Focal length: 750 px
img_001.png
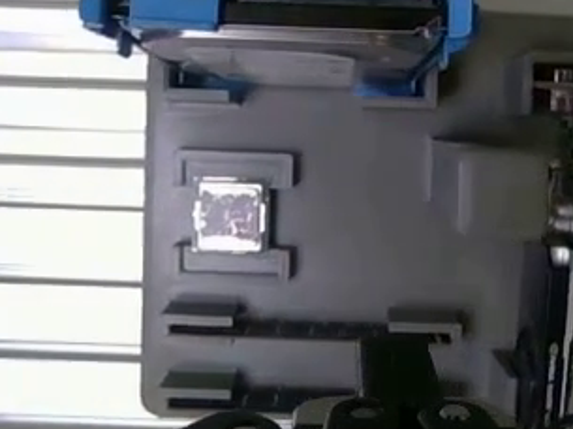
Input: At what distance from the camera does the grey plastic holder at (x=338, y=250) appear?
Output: 37.1 centimeters
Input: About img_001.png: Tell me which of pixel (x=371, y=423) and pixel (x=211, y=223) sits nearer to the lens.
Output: pixel (x=371, y=423)
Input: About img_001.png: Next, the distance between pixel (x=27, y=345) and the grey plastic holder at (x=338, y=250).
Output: 16.8 centimeters
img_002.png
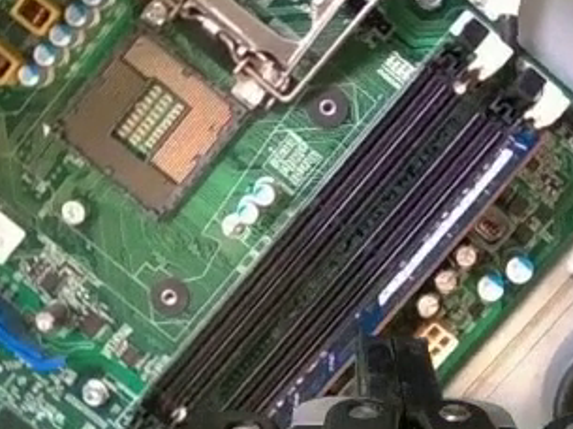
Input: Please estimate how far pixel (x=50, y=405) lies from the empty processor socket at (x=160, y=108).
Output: 10.0 centimeters
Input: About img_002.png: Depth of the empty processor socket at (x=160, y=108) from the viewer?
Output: 21.9 centimeters
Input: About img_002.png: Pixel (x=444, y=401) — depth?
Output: 12.6 centimeters
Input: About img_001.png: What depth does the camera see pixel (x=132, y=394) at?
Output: 39.5 centimeters
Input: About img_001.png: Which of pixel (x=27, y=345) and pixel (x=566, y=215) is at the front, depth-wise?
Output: pixel (x=566, y=215)
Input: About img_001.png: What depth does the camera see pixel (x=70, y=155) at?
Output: 38.2 centimeters
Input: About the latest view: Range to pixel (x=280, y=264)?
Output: 22.0 centimeters
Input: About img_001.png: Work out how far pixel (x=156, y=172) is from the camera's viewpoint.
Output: 37.1 centimeters
